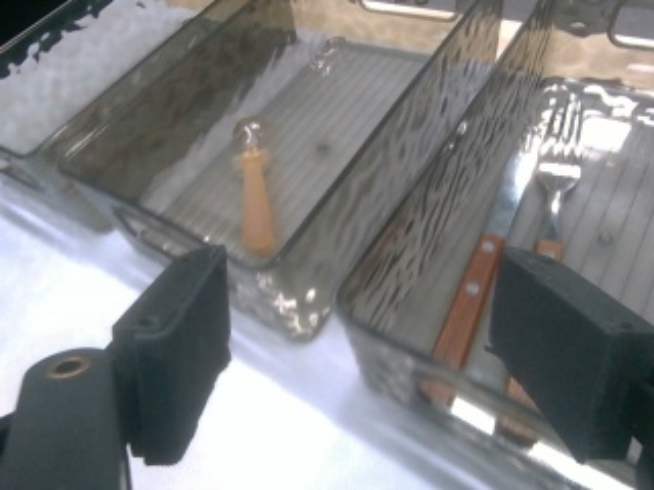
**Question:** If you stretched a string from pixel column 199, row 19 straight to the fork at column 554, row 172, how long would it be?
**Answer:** 258 mm.

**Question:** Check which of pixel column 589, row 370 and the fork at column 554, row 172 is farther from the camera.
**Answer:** The fork at column 554, row 172.

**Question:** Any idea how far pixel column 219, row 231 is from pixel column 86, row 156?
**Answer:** 89 mm.

